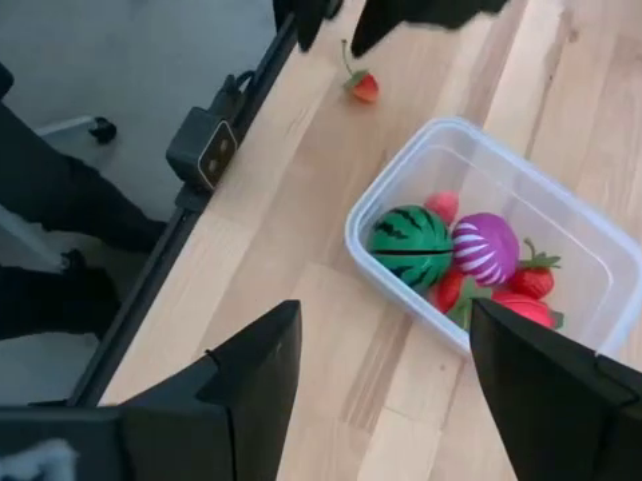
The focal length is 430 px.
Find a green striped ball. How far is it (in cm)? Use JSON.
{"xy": [407, 241], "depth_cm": 27.9}
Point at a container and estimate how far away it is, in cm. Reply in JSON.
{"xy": [569, 241], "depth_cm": 29.4}
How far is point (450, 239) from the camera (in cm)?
29.1
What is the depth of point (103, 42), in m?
1.26
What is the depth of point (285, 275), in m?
0.33
